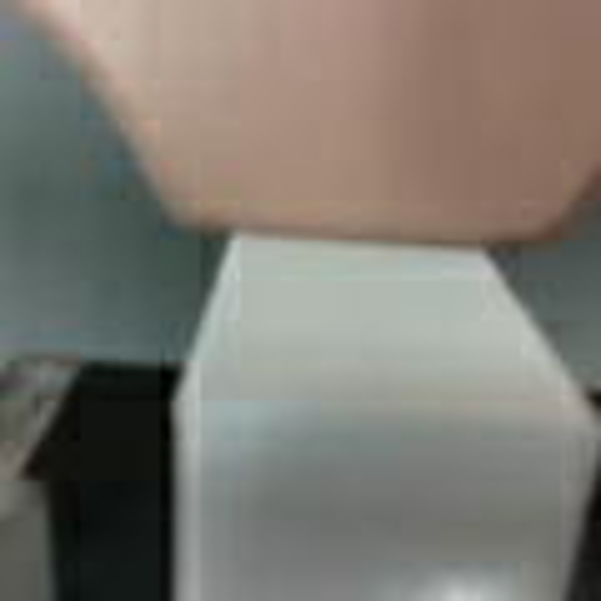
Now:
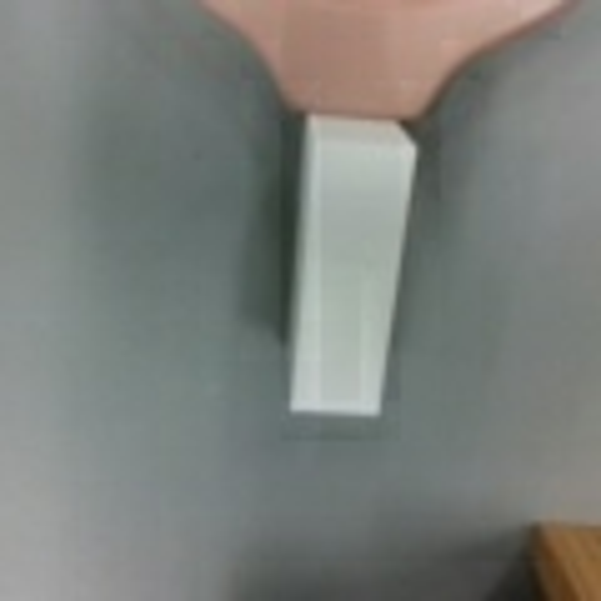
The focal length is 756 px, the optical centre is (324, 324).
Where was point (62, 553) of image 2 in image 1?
out of view
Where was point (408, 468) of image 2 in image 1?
out of view
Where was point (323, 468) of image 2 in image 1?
out of view
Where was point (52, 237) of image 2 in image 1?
out of view
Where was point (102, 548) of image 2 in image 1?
out of view
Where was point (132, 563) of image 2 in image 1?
out of view
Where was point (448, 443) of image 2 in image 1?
out of view
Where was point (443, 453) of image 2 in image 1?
out of view
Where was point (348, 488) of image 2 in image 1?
out of view
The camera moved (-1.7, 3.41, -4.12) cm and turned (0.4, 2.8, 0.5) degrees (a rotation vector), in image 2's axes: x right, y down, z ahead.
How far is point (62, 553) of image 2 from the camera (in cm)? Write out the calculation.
In image 1: out of view, so can't triangulate
Estimated depth ≈ 22.4 cm
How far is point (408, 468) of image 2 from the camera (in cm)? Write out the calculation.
In image 1: out of view, so can't triangulate
Estimated depth ≈ 22.0 cm
